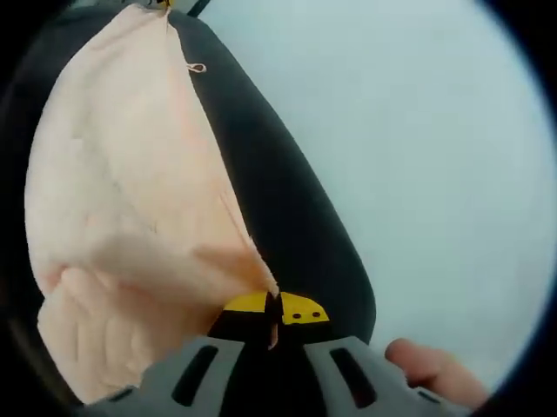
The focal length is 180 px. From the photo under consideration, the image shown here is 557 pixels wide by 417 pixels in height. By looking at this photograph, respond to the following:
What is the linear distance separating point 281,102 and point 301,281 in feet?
1.138

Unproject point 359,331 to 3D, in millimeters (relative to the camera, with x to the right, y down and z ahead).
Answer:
(125, 188, 212)

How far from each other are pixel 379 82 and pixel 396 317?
0.482 meters

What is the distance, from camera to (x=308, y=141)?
33.7cm

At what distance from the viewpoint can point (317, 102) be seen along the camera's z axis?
30.5cm

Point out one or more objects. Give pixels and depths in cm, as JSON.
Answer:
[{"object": "dark counter", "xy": [287, 208], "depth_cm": 21.5}]

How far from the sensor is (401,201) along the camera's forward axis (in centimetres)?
26.3

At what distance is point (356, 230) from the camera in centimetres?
32.3

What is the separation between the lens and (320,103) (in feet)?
0.992

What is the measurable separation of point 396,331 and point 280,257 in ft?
1.300

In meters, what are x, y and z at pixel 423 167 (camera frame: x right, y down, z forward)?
(0.241, -0.068, 0.228)

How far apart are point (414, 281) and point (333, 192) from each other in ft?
0.819

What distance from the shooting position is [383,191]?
10.99 inches

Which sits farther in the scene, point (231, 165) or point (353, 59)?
point (353, 59)

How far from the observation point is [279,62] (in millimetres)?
320

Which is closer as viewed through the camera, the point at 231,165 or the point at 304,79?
the point at 231,165

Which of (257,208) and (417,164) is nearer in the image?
(257,208)

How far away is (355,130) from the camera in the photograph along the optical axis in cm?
28.2
